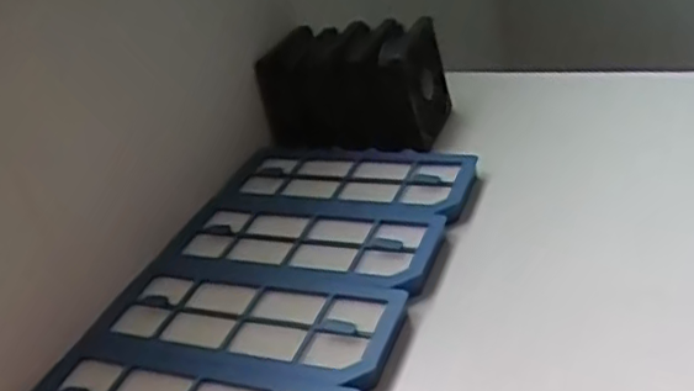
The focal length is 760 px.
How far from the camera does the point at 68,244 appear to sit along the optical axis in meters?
0.513

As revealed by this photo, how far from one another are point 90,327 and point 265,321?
0.121 metres

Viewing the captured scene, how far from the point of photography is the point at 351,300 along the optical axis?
1.658 feet

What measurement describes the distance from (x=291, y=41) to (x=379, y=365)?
402 millimetres

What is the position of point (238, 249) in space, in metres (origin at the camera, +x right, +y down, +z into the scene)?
(-0.084, 0.042, 0.585)

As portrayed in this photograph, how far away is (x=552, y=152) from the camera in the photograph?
35.56 inches

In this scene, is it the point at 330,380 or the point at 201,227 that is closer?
the point at 330,380

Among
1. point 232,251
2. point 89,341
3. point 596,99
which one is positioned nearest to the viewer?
point 89,341

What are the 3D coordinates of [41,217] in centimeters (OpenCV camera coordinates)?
(-19.9, 1.4, 48.8)

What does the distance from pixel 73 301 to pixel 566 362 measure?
2.850 feet

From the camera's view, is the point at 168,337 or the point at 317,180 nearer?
the point at 168,337

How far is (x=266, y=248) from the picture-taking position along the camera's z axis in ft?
1.908

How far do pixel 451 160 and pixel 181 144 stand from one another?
24.6cm

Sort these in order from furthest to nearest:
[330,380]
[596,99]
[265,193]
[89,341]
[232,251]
[596,99] > [265,193] > [232,251] > [89,341] > [330,380]

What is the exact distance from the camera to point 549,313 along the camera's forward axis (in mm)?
1104

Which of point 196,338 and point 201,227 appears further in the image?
point 201,227

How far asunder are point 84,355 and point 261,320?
11.8cm

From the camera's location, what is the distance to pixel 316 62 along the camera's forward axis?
2.361 ft

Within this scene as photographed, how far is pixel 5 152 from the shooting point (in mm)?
450

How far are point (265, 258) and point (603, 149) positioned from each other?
48.1 cm

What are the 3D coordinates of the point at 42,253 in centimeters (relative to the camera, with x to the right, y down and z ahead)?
(-19.5, 3.7, 48.2)

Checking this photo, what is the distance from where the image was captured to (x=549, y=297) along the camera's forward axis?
3.549 feet

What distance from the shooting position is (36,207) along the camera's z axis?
0.483 metres
